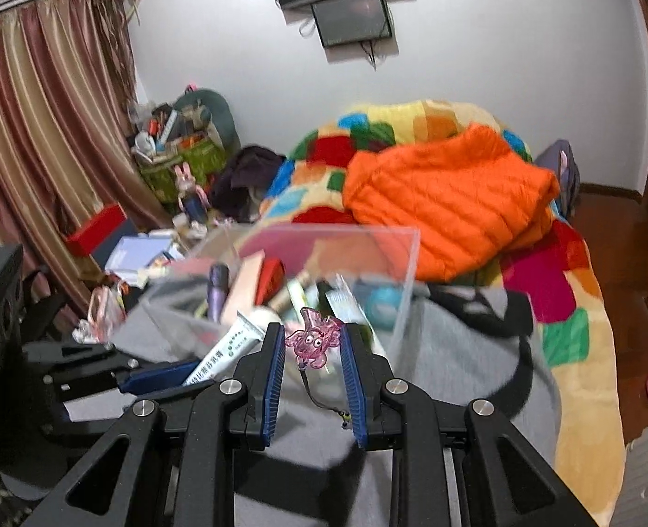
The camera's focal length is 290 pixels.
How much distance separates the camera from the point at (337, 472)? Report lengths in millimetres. Its depth is about 168 mm.
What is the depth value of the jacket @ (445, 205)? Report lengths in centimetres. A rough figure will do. It's 48 cm away.
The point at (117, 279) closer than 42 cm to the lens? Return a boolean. false
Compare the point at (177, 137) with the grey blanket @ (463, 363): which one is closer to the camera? The grey blanket @ (463, 363) is closer to the camera.
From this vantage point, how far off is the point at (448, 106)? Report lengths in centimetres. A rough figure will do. 74 cm.
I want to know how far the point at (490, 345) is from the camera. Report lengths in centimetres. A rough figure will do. About 22 cm from the camera.
